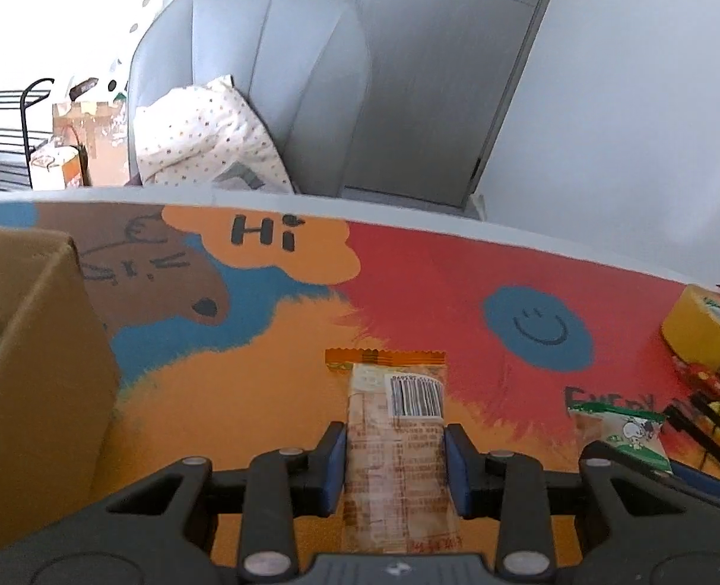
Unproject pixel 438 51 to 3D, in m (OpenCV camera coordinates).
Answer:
(0.290, -0.958, 1.547)

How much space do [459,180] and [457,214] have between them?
15.7 centimetres

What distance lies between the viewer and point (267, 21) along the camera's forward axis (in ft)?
2.47

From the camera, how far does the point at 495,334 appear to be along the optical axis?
0.30 m

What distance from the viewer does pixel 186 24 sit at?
0.70 meters

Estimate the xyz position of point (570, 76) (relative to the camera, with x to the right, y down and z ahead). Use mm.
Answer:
(680, -740, 1234)

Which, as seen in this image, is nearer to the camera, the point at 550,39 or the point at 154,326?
the point at 154,326

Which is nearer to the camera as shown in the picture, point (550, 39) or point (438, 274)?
point (438, 274)

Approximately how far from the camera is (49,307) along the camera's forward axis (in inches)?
4.71

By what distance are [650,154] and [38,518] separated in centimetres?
118.3

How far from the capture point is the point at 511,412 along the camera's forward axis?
0.808 ft

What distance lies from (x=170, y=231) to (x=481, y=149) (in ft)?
5.76

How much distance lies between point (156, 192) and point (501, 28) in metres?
1.64

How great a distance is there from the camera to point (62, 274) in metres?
0.13

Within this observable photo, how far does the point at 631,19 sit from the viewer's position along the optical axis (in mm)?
907

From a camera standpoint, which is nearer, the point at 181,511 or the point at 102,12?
the point at 181,511

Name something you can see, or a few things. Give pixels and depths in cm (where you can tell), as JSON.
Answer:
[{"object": "long clear-and-orange snack bar packet", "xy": [393, 436]}, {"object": "grey chair", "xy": [247, 92], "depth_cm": 80.8}, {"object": "open cardboard box", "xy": [16, 383]}]

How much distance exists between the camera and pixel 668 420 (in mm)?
251
